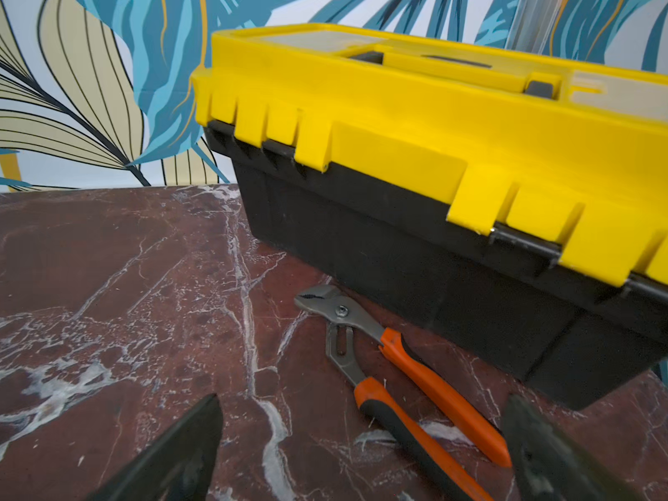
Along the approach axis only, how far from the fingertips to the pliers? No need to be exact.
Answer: 14 centimetres
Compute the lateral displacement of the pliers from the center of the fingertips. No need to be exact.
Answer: 4 centimetres left
